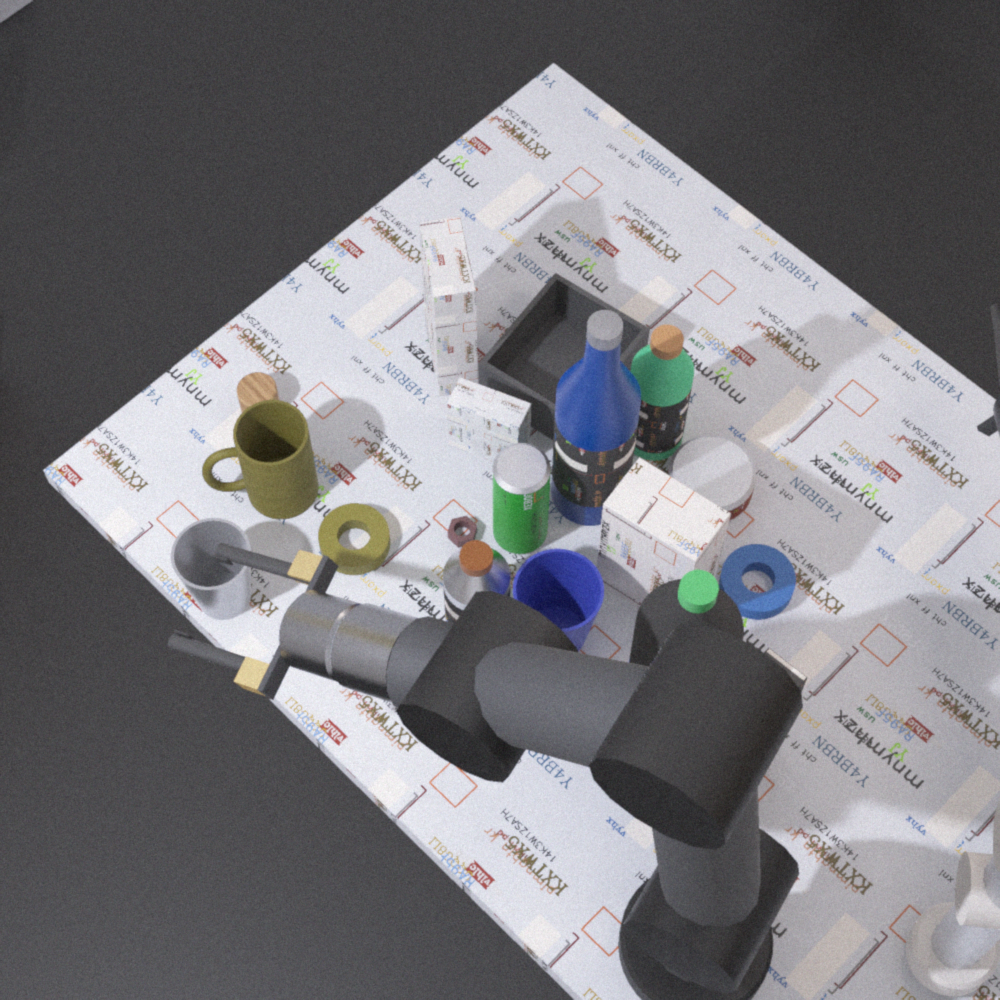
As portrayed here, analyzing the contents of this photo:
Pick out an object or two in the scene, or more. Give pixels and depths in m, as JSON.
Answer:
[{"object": "mug", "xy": [269, 443], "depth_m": 1.798}, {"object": "can", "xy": [520, 498], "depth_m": 1.673}]

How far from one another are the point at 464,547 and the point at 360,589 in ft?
0.565

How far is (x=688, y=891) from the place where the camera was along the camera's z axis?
1.354 metres

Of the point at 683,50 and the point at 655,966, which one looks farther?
the point at 683,50

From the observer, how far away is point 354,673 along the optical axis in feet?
4.738

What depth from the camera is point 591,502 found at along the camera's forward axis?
5.747 ft

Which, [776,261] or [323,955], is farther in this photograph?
[323,955]

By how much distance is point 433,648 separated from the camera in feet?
4.613

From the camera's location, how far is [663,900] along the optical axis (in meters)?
1.425

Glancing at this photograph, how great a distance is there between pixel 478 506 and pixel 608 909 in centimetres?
41.5

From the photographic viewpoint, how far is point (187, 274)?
9.246ft

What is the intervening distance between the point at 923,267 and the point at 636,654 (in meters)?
1.500

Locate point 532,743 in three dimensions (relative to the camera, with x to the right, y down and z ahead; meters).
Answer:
(0.023, 0.173, 1.315)

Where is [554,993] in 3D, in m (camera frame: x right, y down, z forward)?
(0.068, 0.620, 2.320)

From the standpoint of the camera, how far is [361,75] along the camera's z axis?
2.997 m

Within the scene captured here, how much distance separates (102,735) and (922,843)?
4.034 feet

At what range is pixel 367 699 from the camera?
5.622ft

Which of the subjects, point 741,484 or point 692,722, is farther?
point 741,484
